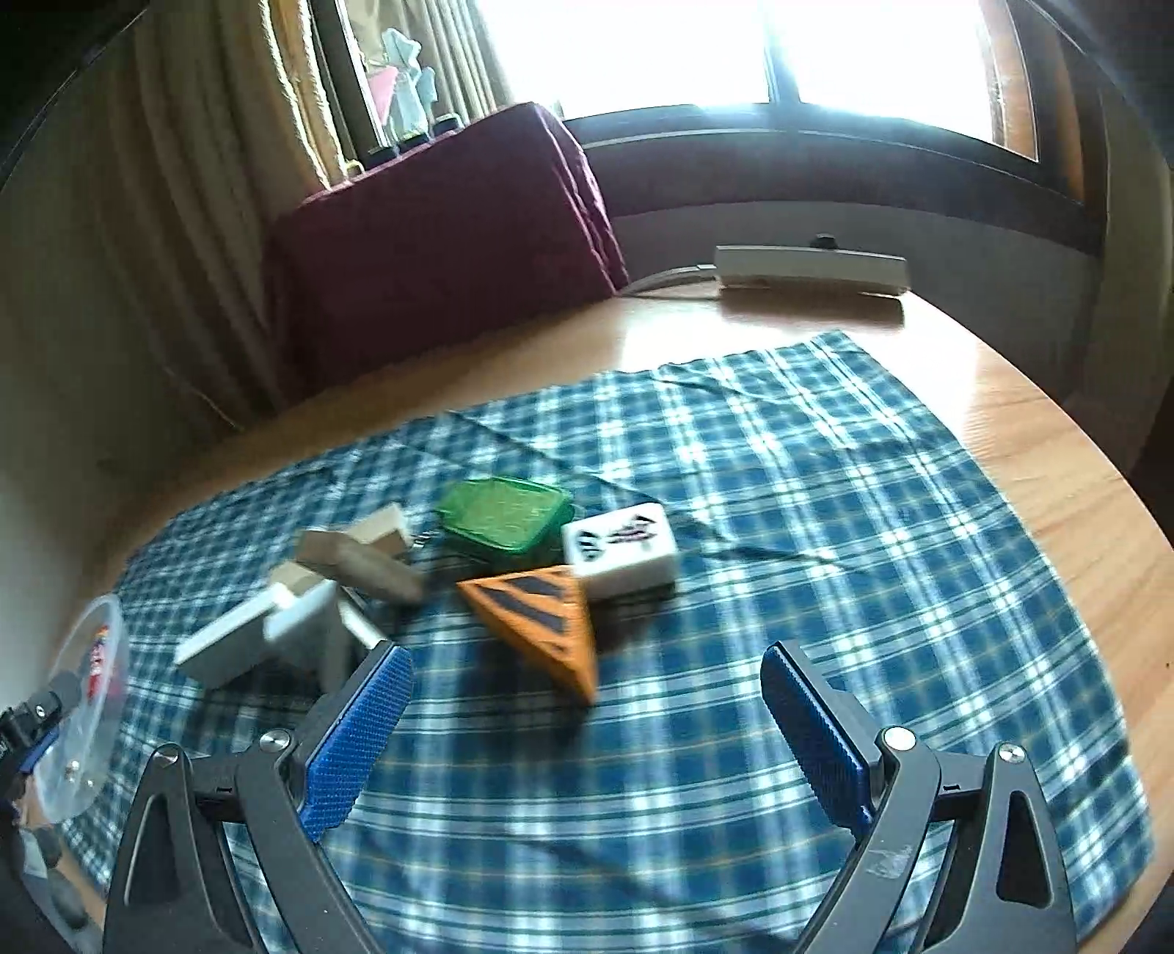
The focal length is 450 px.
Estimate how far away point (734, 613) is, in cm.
15.6
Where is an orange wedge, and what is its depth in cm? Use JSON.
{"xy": [540, 632], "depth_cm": 13.5}
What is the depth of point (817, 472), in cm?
19.0
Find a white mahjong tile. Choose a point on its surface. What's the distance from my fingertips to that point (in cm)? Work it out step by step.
Where the fingertips would meet: pixel (593, 638), depth ≈ 12.9 cm
White mahjong tile: pixel (622, 552), depth ≈ 16.3 cm
Ahead = object depth − fingertip depth = 16.3 − 12.9 = 3.4 cm
Right of the fingertips ≈ 1.1 cm
Down from the fingertips ≈ -2.3 cm
Distance = √(ahead² + right² + down²) = √(3.4² + 1.1² + (-2.3)²) = 4.2 cm
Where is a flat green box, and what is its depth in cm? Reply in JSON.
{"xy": [507, 518], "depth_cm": 18.7}
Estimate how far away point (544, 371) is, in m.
0.328
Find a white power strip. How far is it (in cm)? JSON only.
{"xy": [811, 268], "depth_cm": 32.6}
